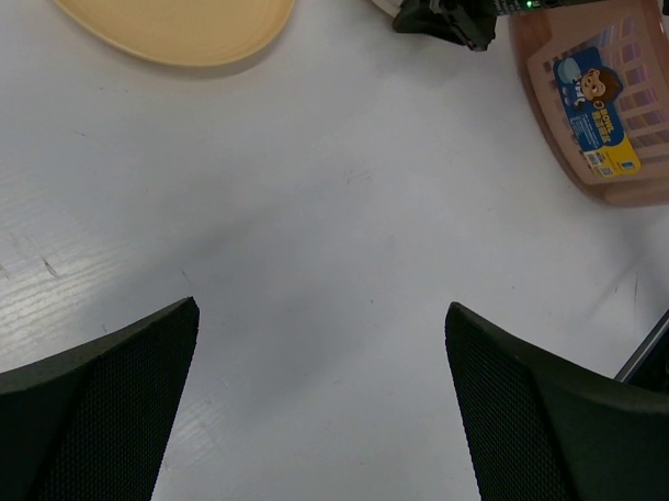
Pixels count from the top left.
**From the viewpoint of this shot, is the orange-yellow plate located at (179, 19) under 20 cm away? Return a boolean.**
False

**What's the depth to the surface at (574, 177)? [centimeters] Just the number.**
52.0

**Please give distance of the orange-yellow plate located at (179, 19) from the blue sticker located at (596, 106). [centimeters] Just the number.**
40.2

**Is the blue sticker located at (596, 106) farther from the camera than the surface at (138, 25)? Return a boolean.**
True

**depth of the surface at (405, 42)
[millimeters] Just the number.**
423

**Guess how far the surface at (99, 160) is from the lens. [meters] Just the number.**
0.294

